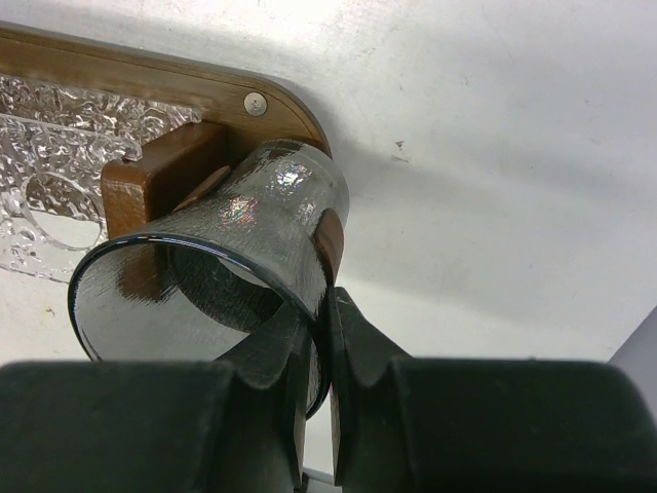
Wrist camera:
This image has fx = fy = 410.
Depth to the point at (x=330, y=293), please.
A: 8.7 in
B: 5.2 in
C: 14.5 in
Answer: B: 5.2 in
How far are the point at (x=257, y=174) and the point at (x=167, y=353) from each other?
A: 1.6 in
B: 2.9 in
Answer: B: 2.9 in
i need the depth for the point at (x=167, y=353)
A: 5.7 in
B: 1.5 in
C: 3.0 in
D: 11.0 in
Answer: A: 5.7 in
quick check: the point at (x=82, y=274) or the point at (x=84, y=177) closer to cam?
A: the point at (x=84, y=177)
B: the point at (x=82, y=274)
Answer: B: the point at (x=82, y=274)
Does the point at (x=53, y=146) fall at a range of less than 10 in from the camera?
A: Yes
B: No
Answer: A: Yes
